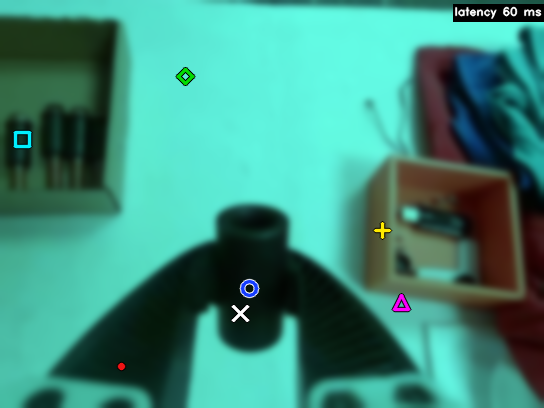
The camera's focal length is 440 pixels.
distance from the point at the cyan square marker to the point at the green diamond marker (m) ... 0.151
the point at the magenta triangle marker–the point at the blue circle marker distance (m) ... 0.264
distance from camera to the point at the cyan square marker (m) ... 0.355
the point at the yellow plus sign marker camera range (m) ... 0.342
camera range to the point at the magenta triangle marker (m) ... 0.361
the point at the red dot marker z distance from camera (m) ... 0.086
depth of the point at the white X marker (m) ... 0.133
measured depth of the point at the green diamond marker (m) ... 0.412
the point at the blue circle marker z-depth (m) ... 0.128
